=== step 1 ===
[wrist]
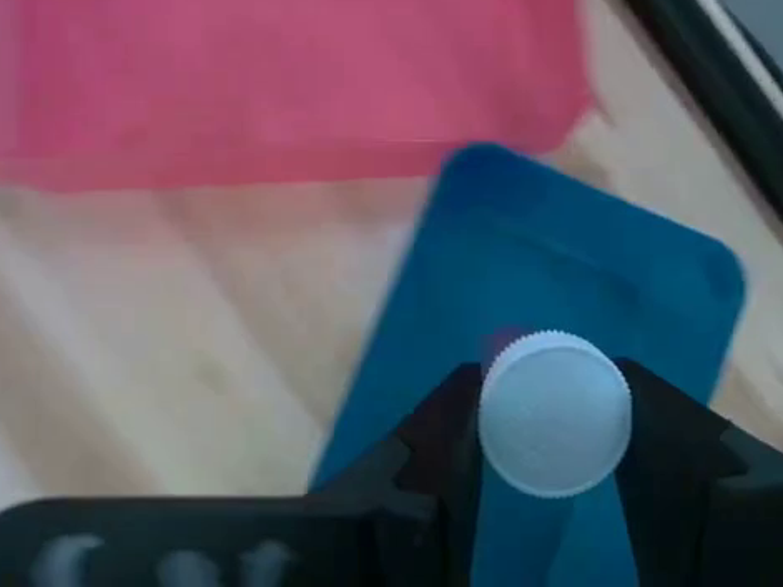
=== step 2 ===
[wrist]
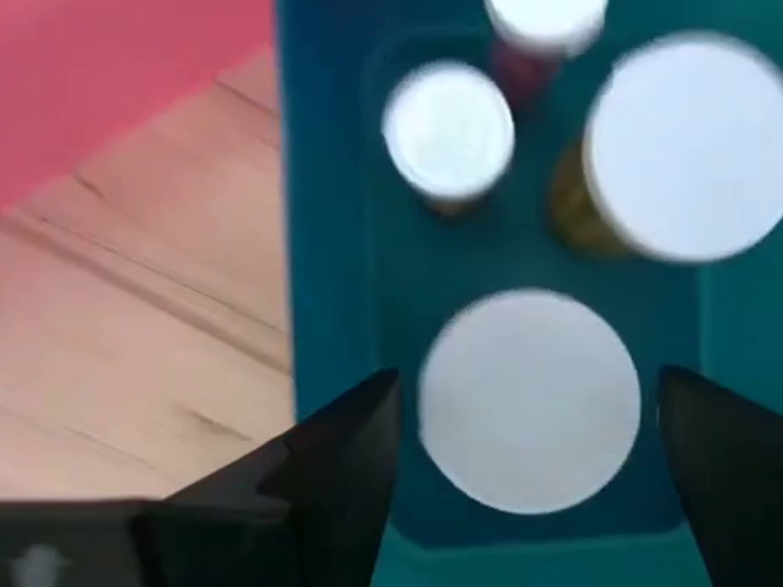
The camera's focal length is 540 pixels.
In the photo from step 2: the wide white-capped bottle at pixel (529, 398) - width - 4.6 centimetres
